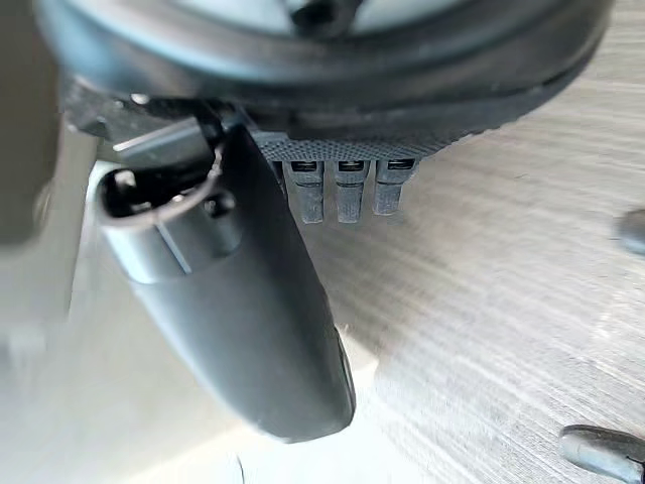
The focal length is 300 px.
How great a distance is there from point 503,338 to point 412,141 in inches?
24.65

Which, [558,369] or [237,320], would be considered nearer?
[237,320]

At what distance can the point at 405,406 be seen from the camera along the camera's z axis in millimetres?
700

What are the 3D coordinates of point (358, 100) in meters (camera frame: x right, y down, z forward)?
(0.005, -0.024, 0.049)

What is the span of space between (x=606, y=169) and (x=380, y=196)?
565 millimetres

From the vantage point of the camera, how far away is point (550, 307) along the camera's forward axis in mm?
539

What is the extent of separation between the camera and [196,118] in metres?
0.048

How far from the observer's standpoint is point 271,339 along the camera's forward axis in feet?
0.199

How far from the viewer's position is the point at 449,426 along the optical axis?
638 mm

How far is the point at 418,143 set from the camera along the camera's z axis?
3.15 inches

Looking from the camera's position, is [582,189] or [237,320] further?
[582,189]

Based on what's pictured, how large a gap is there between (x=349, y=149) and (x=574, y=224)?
60.6cm

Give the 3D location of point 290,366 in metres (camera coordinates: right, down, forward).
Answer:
(-0.008, 0.026, 0.066)

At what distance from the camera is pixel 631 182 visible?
1.568 ft

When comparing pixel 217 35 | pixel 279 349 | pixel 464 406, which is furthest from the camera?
pixel 464 406

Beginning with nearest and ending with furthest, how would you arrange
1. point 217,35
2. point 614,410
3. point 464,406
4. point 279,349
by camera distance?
point 217,35
point 279,349
point 614,410
point 464,406

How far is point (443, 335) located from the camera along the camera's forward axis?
650 mm

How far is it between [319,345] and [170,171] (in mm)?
48

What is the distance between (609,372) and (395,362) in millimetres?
381

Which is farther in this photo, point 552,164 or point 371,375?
point 371,375

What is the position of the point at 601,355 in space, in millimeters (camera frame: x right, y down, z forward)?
(448, 175, 494)

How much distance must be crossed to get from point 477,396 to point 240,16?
2.374 feet

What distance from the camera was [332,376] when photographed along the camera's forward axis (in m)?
0.078
